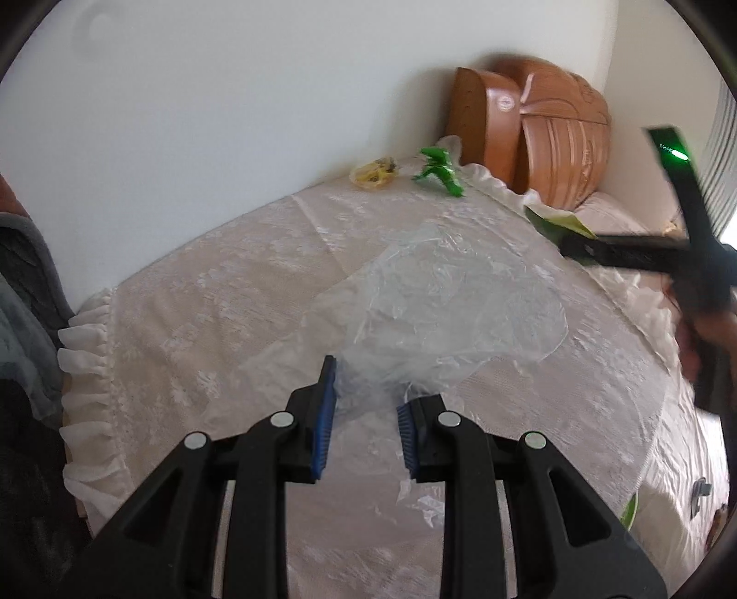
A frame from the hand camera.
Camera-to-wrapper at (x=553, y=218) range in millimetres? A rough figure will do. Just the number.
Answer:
206
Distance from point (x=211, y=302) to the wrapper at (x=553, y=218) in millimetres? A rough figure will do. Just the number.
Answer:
348
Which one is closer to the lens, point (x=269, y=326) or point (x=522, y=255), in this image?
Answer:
point (x=269, y=326)
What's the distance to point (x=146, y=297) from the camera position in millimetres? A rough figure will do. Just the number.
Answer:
277
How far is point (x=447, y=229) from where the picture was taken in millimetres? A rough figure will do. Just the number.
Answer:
344
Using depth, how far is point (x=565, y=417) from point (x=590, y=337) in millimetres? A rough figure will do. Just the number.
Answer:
110
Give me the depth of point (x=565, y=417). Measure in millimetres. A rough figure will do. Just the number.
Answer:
194
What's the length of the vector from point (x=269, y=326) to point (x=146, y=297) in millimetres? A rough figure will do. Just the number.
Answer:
184
